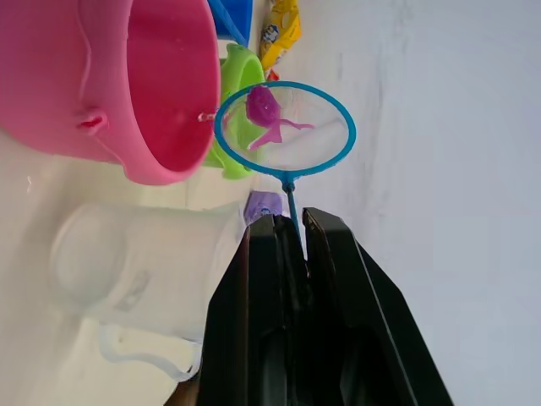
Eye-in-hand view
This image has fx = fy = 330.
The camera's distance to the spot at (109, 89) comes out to 12 cm.
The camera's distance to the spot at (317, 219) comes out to 8 cm.
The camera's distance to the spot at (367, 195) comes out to 76 cm.
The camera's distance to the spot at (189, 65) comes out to 21 cm.
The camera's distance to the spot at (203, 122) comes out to 22 cm.
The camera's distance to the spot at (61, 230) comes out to 23 cm.
